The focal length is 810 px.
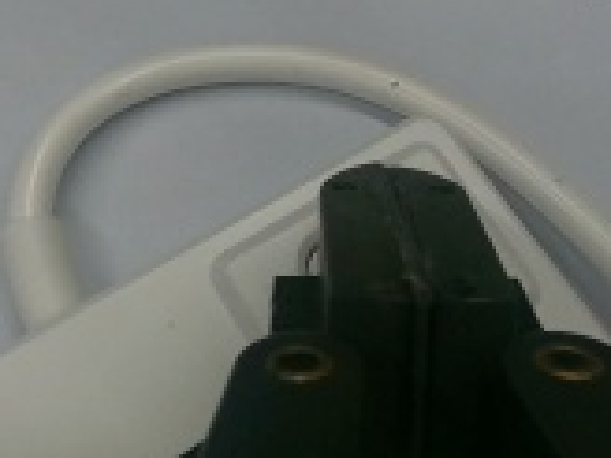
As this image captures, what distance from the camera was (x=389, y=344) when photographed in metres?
0.077

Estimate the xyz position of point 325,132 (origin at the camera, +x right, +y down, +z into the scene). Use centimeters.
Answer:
(0.4, -1.8, 14.6)

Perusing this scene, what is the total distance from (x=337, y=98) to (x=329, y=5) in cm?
2.2

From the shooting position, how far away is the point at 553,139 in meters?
0.150

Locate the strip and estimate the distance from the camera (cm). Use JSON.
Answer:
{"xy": [80, 377], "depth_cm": 10.5}

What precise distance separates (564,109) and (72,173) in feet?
0.298

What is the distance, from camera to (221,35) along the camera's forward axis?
15.4cm

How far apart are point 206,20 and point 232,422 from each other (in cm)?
10.6

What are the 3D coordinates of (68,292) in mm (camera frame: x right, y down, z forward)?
(-36, 10, 125)

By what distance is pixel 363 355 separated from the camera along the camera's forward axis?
78 mm

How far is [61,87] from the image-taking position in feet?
0.484

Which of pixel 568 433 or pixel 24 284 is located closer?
pixel 568 433

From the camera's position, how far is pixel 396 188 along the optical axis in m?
0.096

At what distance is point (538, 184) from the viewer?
136mm

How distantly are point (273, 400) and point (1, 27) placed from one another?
0.369 ft

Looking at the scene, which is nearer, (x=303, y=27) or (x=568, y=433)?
(x=568, y=433)

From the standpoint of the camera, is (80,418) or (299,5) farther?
(299,5)

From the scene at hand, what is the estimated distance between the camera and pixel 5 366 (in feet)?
0.342

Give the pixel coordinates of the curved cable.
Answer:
(266,72)
